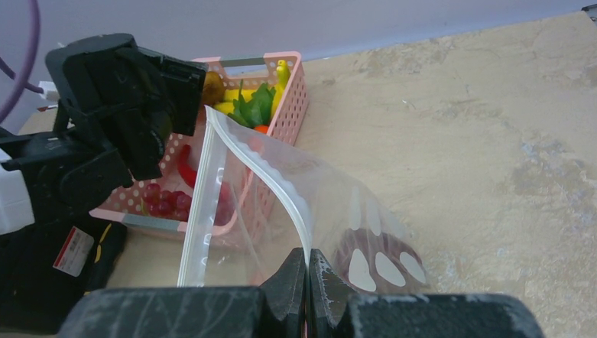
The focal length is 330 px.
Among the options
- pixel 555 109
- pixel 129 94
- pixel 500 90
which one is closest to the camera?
pixel 129 94

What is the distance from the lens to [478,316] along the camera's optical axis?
32 millimetres

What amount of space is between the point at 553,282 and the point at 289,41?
1.733ft

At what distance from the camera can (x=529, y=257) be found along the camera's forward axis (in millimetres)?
316

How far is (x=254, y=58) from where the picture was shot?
510mm

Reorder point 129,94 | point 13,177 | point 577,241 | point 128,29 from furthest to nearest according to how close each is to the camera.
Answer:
point 128,29, point 577,241, point 129,94, point 13,177

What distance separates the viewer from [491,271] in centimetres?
31.9

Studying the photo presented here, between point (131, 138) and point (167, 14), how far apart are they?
387 millimetres

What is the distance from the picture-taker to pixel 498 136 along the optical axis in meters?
0.406

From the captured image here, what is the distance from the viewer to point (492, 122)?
0.421 meters

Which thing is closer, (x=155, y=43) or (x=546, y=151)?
(x=546, y=151)

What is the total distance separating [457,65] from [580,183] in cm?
24.2

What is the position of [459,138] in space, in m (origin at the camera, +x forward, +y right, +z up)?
(0.421, 0.209, 0.040)

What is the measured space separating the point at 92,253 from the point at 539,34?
2.383 ft

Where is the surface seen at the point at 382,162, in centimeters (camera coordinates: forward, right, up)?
(43.3, 11.1, 0.8)

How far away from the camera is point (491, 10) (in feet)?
1.739

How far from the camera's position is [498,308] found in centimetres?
3.2

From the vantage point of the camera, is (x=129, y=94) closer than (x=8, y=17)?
Yes

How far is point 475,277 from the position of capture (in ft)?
1.052

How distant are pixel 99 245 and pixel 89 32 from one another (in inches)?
16.63

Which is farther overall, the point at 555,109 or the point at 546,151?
the point at 555,109

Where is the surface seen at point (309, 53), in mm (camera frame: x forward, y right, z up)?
(623, 22, 216)

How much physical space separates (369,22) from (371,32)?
1.8 cm
